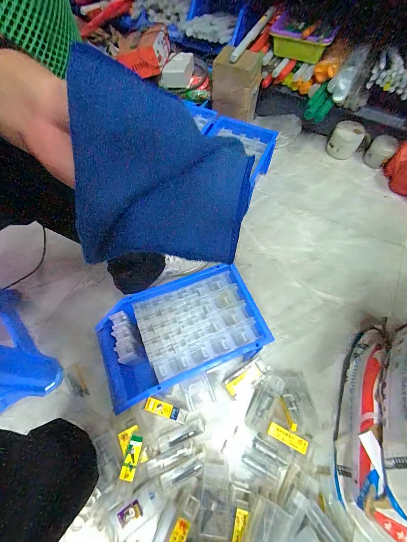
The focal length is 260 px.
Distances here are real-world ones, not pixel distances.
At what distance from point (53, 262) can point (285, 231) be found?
70.2cm

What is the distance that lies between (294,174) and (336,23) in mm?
395

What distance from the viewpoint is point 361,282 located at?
0.722 metres

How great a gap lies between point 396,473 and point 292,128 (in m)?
0.997

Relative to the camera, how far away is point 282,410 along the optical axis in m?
0.540

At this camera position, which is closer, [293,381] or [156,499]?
[156,499]

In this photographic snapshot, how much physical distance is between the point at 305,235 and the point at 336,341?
0.322m

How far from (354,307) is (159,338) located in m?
0.511

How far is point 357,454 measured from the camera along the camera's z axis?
47.5 cm

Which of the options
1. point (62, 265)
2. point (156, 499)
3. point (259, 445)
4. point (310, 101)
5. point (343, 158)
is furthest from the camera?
point (343, 158)

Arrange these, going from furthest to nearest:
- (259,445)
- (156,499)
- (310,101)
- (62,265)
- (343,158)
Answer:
(343,158), (310,101), (62,265), (259,445), (156,499)

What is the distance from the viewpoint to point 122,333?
55.3 cm

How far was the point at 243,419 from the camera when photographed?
568mm

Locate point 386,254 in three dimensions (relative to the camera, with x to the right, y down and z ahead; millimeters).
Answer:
(544, -49, 774)

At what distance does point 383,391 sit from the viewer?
19.07 inches

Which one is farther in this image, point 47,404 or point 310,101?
point 310,101

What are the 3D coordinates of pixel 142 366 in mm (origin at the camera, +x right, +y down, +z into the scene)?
(-132, 208, 567)

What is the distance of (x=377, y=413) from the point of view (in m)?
0.471

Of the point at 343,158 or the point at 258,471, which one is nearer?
the point at 258,471

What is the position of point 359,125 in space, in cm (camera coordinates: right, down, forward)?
(50.8, -47.5, 84.5)

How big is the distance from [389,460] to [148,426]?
439mm

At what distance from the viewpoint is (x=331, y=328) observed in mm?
667

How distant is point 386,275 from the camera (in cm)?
73.4
